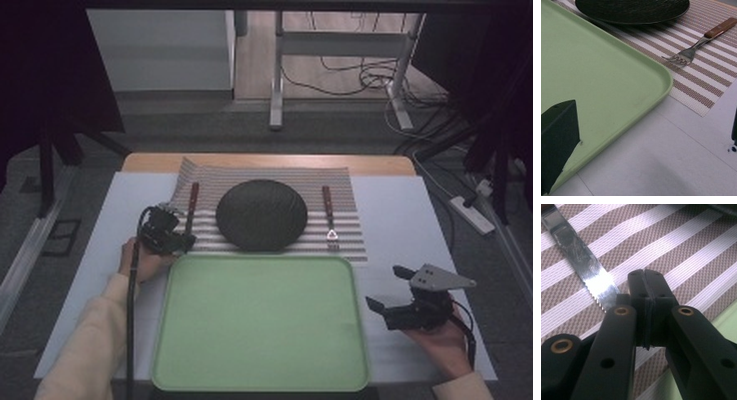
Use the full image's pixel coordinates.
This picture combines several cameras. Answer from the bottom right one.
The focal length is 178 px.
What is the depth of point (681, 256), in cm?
12.1
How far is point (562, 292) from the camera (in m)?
0.103
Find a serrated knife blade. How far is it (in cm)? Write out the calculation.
Location: (576, 249)
Edges: (566, 258), (586, 244)
Span in pixels = √((586 - 566)² + (258 - 244)²) = 24 px
True span ≈ 1.5 cm
Distance = focal length × true span / span in pixels = 178 × 1.5 / 24 = 11.1 cm
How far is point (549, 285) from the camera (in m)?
0.103
